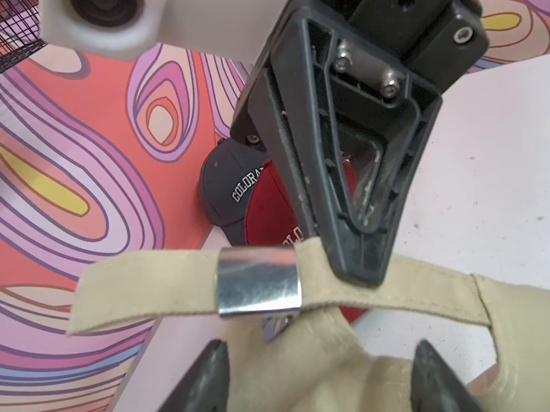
Q: Turning the photo upside down by flipping it top to bottom, on which side would the tan fabric strap at pixel (145, 287) appear, right or left?
A: left
Q: Suppose a hand presses on the camera-view right side of the tan fabric strap at pixel (145, 287) and shoves it sideways; will the tan fabric strap at pixel (145, 287) go toward the gripper or away from the gripper?
A: away from the gripper
